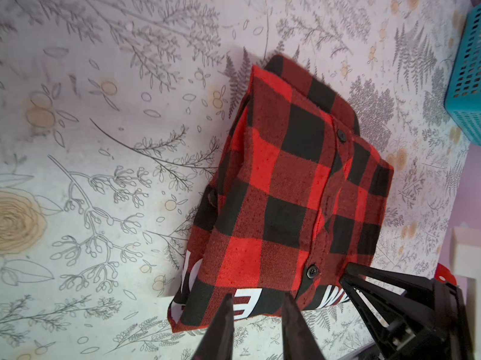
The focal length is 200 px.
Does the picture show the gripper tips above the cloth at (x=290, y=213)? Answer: nope
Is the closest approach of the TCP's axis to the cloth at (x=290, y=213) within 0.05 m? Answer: yep
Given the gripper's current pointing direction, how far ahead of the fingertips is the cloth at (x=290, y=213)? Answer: 0.088 m
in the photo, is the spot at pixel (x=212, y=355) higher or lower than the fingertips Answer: lower
